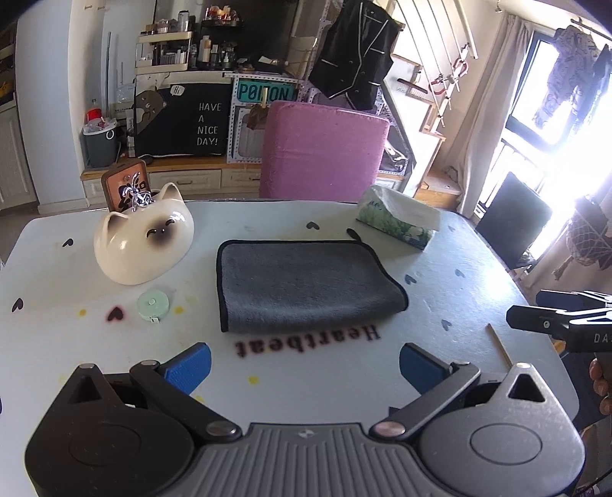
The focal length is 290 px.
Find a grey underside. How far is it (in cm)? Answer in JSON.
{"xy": [277, 287], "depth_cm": 44.0}
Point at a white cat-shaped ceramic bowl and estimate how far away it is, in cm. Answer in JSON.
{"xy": [137, 246], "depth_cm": 35.5}
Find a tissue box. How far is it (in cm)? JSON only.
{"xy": [389, 211], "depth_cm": 55.5}
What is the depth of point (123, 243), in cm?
34.3
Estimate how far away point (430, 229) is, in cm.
55.1
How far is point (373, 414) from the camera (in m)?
0.341
